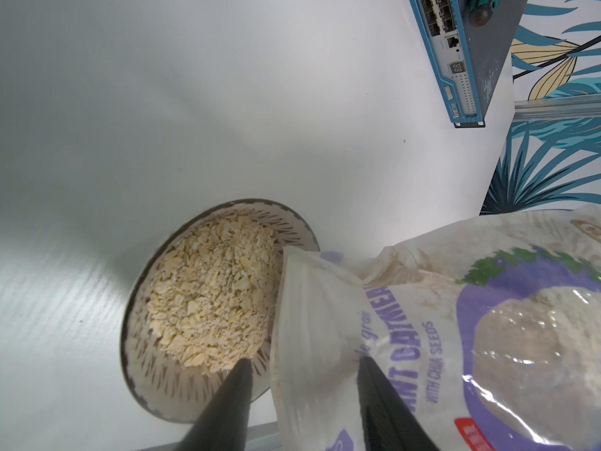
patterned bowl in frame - yes
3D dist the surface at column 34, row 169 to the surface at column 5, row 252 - 37 millimetres
